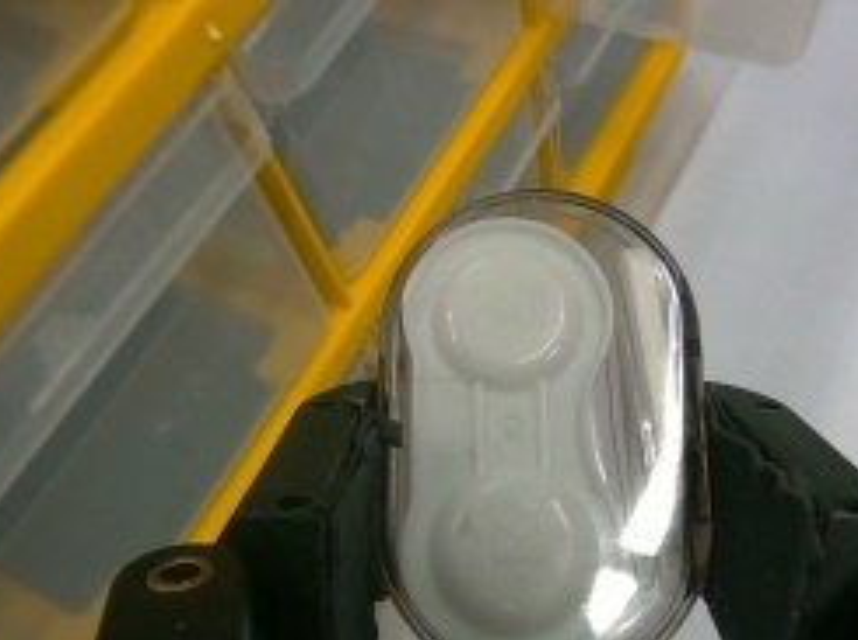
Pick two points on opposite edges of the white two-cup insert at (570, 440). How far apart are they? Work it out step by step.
Actual size ≈ 3.5 cm
Edge pixels: (393, 440), (698, 440)
Size in pixels = 698 - 393 = 305 px
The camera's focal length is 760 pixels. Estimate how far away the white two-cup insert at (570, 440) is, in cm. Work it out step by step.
Depth = focal length * actual size / size in pixels = 760 * 3.5 / 305 = 8.7 cm
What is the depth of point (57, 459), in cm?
15.2
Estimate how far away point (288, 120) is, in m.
0.17
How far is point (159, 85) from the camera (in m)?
0.13
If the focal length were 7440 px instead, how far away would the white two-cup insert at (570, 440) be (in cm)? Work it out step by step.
Depth = focal length * actual size / size in pixels = 7440 * 3.5 / 305 = 85.4 cm
